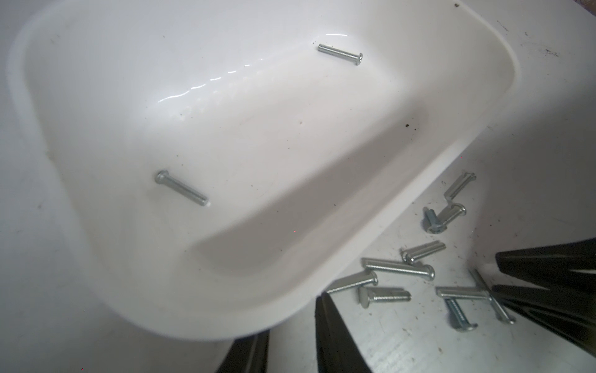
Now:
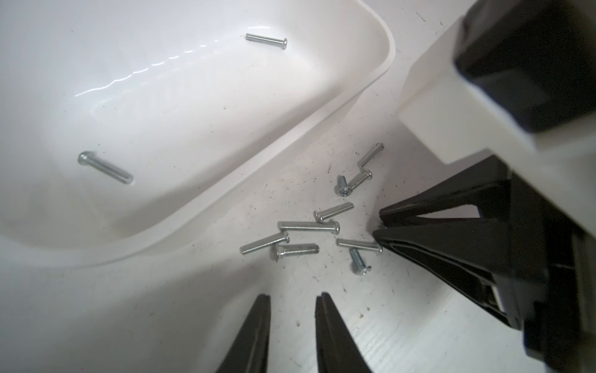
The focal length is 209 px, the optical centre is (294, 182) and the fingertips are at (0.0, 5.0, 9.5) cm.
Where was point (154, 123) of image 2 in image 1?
[230, 137]
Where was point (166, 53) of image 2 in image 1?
[241, 62]
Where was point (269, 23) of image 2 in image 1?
[345, 31]
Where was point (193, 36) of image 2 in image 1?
[269, 44]
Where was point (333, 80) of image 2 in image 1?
[413, 93]
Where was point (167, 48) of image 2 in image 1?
[244, 56]
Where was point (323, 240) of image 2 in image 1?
[412, 284]
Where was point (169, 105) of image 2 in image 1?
[245, 118]
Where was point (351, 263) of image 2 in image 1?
[446, 317]
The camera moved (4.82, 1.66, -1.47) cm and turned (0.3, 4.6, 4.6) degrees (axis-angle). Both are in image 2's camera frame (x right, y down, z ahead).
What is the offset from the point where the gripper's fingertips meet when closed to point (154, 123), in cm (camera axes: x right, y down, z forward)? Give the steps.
In image 1: (230, 137)
Lens distortion: small
Without the rotation = (230, 137) rotated by (-0.3, -4.6, -4.6) degrees = (208, 143)
Parallax in x = 208 − 154 = 54 px
Pixels from centre = 208 − 294 = -86 px
Depth = (focal length × move right − pixels from centre × move ahead) ÷ parallax = (209 × 4.82 − (-86) × (-1.47)) ÷ 54 = (1007.38 − 126.42) ÷ 54 = 880.96 ÷ 54 = 16.3 cm
Right of the camera ≈ -10.9 cm
Down from the camera ≈ -4.3 cm
From the fingertips = (right, down, depth) − fingertips = (-10.9, -4.3, 16.3) − (0.0, 5.0, 9.5) = (-10.9, -9.3, 6.8) cm
Is that point where the fingertips would close? no
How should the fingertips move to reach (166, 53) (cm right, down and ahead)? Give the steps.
In image 1: (241, 62)
Lens distortion: small
Without the rotation = (241, 62) rotated by (-0.3, -4.6, -4.6) degrees = (213, 66)
Parallax in x = 213 − 166 = 47 px
Pixels from centre = 213 − 294 = -81 px
Depth = (focal length × move right − pixels from centre × move ahead) ÷ parallax = (209 × 4.82 − (-81) × (-1.47)) ÷ 47 = (1007.38 − 119.07) ÷ 47 = 888.31 ÷ 47 = 18.9 cm
Right of the camera ≈ -11.6 cm
Down from the camera ≈ -10.9 cm
From the fingertips = (right, down, depth) − fingertips = (-11.6, -10.9, 18.9) − (0.0, 5.0, 9.5) = (-11.6, -15.9, 9.4) cm
Is that point where the fingertips would close? no
